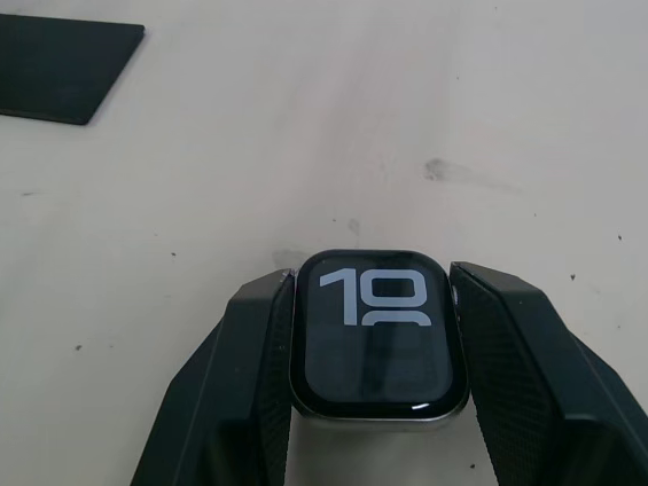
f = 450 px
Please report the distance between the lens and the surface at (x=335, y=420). About 0.083 metres.
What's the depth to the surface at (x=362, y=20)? About 0.183 metres.
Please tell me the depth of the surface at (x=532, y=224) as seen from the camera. About 0.129 metres.
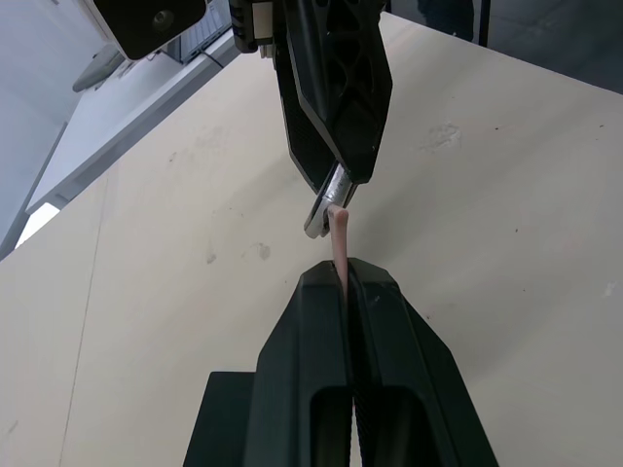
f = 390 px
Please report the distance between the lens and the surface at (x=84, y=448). About 0.256 metres.
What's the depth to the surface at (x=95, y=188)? About 0.593 metres.
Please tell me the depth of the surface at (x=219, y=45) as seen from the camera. About 0.800 metres.
